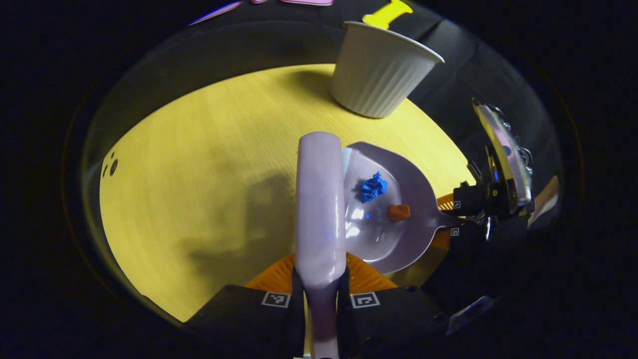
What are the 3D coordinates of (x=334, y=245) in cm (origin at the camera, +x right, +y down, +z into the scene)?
(1.1, 4.9, 10.2)

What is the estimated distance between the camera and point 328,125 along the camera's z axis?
0.907 feet

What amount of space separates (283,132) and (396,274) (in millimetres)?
315

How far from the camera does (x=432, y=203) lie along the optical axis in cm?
18.9

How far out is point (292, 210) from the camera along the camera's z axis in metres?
0.200

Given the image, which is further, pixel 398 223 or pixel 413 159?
pixel 413 159

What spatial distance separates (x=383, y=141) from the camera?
29.0 cm

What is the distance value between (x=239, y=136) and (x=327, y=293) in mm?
263

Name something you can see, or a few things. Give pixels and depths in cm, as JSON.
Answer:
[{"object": "pale lilac broom", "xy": [319, 199], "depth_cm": 11.4}, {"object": "yellow tabletop", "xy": [199, 164], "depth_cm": 19.3}, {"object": "dustpan", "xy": [398, 234], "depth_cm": 21.1}, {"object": "orange scrap", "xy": [398, 212], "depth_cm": 20.2}, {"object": "blue scrap", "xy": [373, 187], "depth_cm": 20.7}, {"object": "white ribbed garbage bin", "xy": [381, 75], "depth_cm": 19.3}]

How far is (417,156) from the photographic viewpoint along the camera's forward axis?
0.287 m

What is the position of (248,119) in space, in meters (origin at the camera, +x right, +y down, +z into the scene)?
(-0.126, -0.127, 0.245)

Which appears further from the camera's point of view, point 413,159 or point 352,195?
point 413,159

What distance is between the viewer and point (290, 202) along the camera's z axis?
0.668 feet

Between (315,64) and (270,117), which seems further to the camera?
(315,64)

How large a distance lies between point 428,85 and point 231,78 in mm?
755

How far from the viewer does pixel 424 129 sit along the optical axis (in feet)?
1.108

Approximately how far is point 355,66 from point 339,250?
1.004ft

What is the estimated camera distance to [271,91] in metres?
0.291
